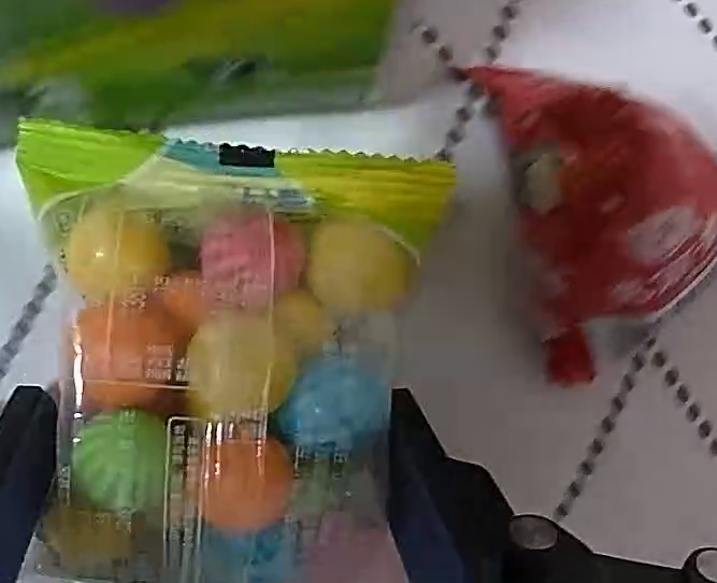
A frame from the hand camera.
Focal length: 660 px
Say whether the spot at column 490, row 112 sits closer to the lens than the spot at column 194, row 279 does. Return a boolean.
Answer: False
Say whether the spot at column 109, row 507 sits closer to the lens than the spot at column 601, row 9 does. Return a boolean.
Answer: True
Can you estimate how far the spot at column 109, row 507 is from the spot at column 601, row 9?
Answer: ~5.2 inches.
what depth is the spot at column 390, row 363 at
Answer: ~4.1 inches.
